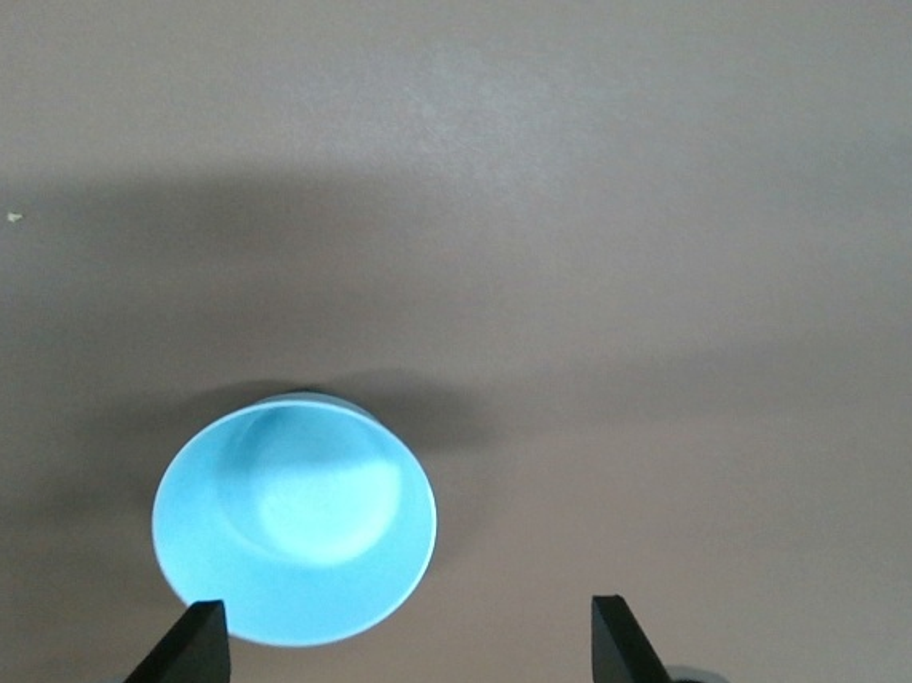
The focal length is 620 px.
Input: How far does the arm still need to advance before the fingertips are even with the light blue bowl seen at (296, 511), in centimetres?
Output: 14.6
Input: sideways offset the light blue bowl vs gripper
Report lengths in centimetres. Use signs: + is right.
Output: -6.6
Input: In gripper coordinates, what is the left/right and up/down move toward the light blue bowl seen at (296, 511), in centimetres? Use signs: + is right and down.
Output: [-6.6, 2.0]
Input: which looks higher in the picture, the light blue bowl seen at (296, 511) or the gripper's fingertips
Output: the light blue bowl seen at (296, 511)
